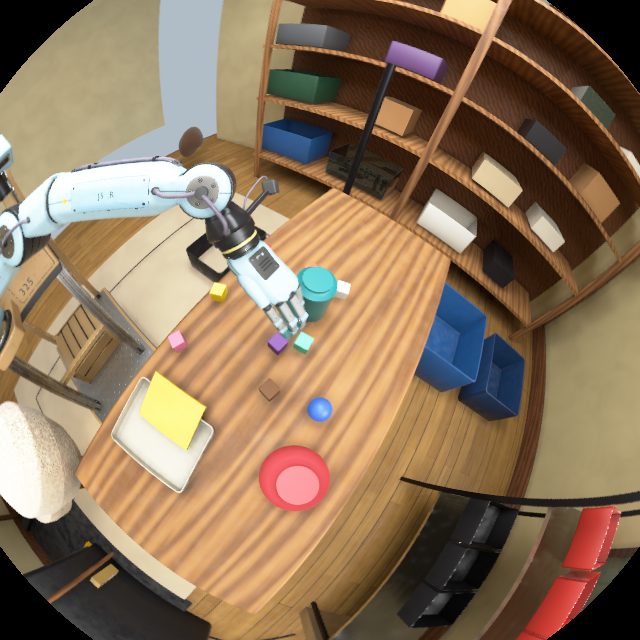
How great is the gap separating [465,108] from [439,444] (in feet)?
7.831

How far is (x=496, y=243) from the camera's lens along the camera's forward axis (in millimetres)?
1628

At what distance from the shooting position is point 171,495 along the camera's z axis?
0.382 metres

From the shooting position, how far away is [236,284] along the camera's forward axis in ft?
2.195

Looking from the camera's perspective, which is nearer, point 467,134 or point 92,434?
point 92,434

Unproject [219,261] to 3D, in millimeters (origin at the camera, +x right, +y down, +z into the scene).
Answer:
(-689, -401, 1486)

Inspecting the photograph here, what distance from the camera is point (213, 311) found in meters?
0.618

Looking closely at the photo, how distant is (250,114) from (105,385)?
9.738 feet

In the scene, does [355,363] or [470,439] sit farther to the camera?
[470,439]

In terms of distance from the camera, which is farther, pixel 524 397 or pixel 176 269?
pixel 524 397

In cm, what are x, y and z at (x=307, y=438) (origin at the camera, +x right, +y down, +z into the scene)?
(-3.0, 28.7, 52.4)

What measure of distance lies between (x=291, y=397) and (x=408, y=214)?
1789 mm

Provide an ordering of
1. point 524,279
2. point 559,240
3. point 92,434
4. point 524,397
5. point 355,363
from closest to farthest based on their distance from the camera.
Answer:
point 355,363
point 92,434
point 559,240
point 524,397
point 524,279

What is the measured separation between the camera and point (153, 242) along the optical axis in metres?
1.452

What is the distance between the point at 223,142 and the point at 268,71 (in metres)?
1.630

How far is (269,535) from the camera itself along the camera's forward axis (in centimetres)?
39.1

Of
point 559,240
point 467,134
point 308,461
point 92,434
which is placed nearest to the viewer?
point 308,461

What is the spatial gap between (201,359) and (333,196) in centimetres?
85.1

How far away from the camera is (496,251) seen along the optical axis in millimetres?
1559

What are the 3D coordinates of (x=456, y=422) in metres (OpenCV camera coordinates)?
(0.935, 0.702, 1.326)

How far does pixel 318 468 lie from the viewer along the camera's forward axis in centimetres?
44.6

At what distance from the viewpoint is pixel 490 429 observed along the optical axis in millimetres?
1341

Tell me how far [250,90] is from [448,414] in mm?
3598
